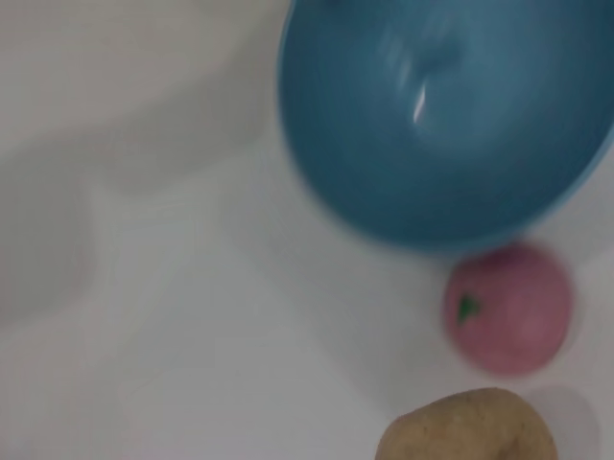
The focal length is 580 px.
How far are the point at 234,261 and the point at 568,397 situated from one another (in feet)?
0.645

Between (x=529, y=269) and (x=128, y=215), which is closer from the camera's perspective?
(x=529, y=269)

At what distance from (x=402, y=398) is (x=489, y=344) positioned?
6.1cm

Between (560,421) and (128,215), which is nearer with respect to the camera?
(560,421)

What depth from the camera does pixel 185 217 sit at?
0.370 meters

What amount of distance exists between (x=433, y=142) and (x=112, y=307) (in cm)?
21.4

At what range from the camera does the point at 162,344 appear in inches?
13.53

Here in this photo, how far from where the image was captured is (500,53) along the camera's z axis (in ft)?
0.989

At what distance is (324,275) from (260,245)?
0.147ft

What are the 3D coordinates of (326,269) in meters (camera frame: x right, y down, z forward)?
(0.008, 0.023, 0.341)

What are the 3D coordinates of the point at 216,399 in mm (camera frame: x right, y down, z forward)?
(-54, 94, 326)

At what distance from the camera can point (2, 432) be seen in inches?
13.45

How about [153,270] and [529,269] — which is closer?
[529,269]

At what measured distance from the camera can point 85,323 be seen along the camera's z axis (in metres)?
0.357

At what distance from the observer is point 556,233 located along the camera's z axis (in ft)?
1.061

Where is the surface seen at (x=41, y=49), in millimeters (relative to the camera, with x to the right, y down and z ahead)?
(-204, -137, 440)

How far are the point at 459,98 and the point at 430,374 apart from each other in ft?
0.487

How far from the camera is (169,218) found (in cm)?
37.2

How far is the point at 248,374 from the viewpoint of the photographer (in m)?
0.328

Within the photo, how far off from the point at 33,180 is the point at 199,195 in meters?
0.122

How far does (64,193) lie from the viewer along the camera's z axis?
39.3 centimetres
